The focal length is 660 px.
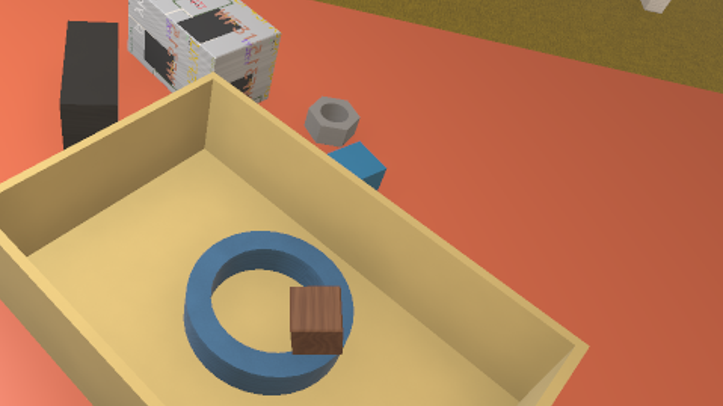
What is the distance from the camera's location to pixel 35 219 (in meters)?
0.397

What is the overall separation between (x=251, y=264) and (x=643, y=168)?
1.272 ft

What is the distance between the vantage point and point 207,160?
0.512 metres

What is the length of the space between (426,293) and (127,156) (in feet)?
0.725

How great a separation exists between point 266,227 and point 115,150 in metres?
0.124

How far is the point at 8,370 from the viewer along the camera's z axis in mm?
366

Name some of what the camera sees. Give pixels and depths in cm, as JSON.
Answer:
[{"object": "box", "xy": [199, 32], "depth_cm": 50.6}, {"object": "nut", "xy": [334, 113], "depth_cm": 57.9}, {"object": "block", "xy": [316, 320], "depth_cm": 37.9}]

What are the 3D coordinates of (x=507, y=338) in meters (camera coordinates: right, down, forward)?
(0.085, 0.081, 0.426)

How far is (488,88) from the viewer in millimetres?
677

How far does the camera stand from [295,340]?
38.2 cm

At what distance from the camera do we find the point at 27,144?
478 millimetres

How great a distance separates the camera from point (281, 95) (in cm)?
59.2

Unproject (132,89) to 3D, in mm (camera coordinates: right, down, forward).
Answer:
(-198, -98, 547)

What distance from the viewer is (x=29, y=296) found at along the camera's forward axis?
1.133 feet
